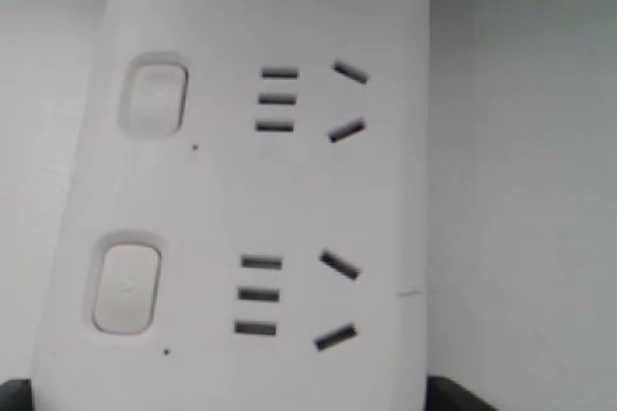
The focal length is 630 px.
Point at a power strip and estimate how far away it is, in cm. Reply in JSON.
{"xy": [231, 338], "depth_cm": 11.2}
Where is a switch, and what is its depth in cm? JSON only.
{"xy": [125, 299], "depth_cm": 11.7}
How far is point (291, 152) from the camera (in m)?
0.124
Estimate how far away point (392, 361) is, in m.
0.108
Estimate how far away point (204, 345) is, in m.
0.112
